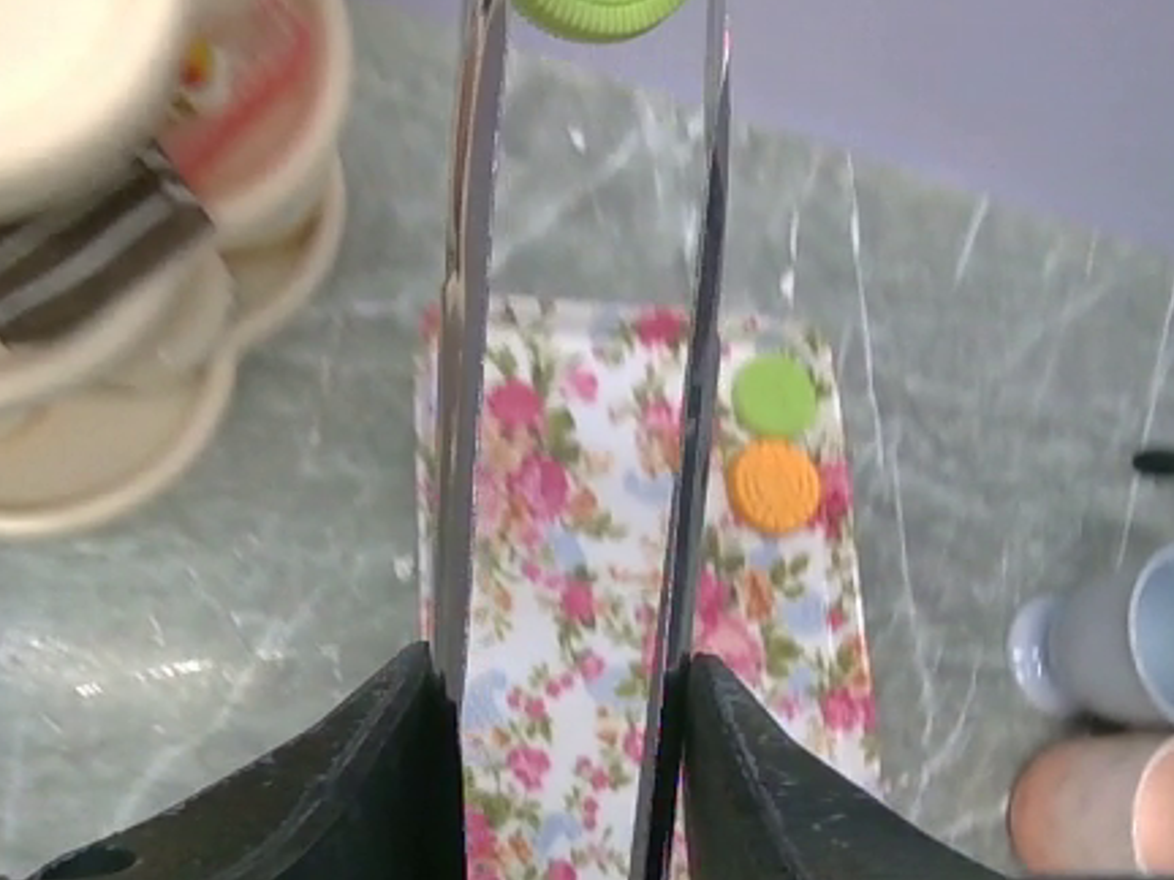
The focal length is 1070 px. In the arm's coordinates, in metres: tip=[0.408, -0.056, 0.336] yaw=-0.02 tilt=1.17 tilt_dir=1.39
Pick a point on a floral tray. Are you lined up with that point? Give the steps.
Floral tray: pixel (580, 416)
Where the gripper would land if lowered vertically: (326, 769)
Offset right in the image ≈ 0.102 m
Offset up in the image ≈ 0.166 m
Image right, in the arm's axes = (cos(yaw), sin(yaw)) = (cos(-0.02), sin(-0.02)) = (1.000, -0.020)
Image up, in the arm's axes = (-sin(yaw), cos(yaw)) = (0.020, 1.000)
Move = offset right × image right + offset up × image up = 0.102 × (1.000, -0.020) + 0.166 × (0.020, 1.000) = (0.105, 0.164) m
New position = tip + move = (0.408, -0.056) + (0.105, 0.164) = (0.513, 0.108) m
Length of the move = √(0.105² + 0.164²) = 0.195 m
Lined up (within 0.02 m)? 0.195 ≥ 0.02, so no
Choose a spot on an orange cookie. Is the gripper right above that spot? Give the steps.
Orange cookie: pixel (773, 476)
Where the gripper would land if lowered vertically: (326, 769)
Offset right in the image ≈ 0.198 m
Offset up in the image ≈ 0.145 m
Image right, in the arm's axes = (cos(yaw), sin(yaw)) = (cos(-0.02), sin(-0.02)) = (1.000, -0.020)
Image up, in the arm's axes = (-sin(yaw), cos(yaw)) = (0.020, 1.000)
Move = offset right × image right + offset up × image up = 0.198 × (1.000, -0.020) + 0.145 × (0.020, 1.000) = (0.201, 0.141) m
New position = tip + move = (0.408, -0.056) + (0.201, 0.141) = (0.609, 0.085) m
Length of the move = √(0.201² + 0.141²) = 0.246 m
Lined up (within 0.02 m)? 0.246 ≥ 0.02, so no
